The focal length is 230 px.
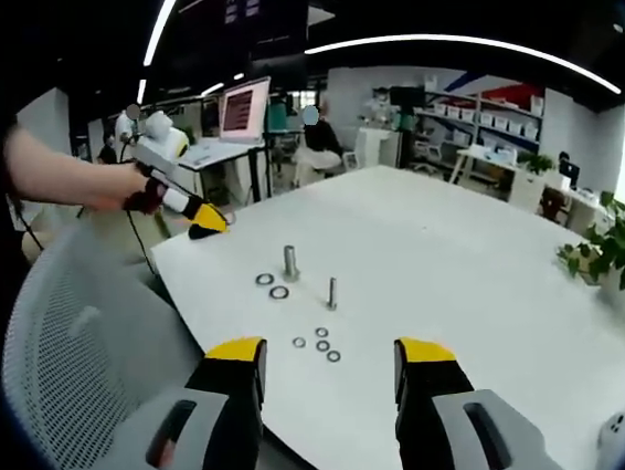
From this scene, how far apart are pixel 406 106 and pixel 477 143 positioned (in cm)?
182.0

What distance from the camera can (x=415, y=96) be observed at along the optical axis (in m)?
3.117

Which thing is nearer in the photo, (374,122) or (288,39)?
(288,39)

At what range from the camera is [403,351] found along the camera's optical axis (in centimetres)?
8.9

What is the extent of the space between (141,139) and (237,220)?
41.9cm

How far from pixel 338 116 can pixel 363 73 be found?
1.340 meters

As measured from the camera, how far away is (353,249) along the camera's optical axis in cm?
50.7

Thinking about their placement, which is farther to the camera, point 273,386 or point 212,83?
point 212,83

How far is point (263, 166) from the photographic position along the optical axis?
222.9 cm

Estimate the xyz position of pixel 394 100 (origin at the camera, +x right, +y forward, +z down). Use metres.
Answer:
(1.381, 3.339, -2.315)

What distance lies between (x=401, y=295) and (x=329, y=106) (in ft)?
20.188

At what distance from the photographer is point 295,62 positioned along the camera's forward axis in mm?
1542

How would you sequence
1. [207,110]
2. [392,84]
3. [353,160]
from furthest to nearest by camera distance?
[207,110]
[392,84]
[353,160]

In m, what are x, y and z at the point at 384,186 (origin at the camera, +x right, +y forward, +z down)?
(0.294, 0.908, -0.199)

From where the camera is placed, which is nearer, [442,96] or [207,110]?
[442,96]

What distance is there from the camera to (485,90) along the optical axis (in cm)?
310.3

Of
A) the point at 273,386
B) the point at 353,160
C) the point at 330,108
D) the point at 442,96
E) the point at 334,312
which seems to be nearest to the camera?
the point at 273,386

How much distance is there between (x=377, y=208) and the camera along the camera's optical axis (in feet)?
2.310

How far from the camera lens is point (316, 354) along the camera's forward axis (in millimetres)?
286

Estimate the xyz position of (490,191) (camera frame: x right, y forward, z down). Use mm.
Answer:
(2809, 2865, -696)

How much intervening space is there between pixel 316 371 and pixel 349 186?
0.747 m

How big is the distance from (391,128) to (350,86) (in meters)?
2.139

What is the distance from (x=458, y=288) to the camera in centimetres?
37.6
